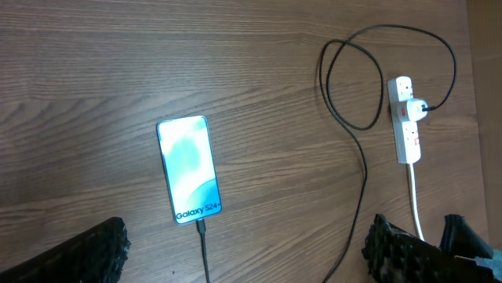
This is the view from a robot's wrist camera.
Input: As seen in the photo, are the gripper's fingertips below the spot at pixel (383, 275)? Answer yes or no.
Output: No
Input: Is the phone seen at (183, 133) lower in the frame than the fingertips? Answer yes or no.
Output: No
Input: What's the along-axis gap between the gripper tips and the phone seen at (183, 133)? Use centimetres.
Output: 28.5cm
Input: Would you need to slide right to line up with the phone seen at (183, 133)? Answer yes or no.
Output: No
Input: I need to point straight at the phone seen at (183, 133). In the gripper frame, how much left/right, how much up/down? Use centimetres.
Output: Left by 10.4cm, then down by 8.7cm
